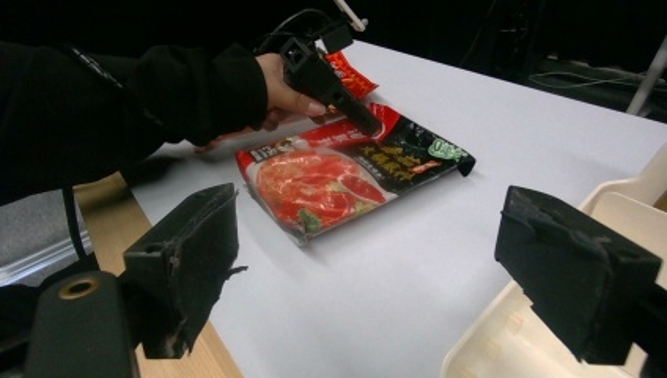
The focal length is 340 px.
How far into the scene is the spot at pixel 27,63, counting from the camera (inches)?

11.0 in

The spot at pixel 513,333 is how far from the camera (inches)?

8.7 in

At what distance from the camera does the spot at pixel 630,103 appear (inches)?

61.9 in

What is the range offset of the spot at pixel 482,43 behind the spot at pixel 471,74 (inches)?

38.6 in

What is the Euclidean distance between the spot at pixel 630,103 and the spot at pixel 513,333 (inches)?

75.3 in

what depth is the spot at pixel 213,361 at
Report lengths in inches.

9.2 in

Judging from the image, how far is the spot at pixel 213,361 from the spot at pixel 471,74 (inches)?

20.2 in

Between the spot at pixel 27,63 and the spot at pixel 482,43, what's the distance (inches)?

64.1 in

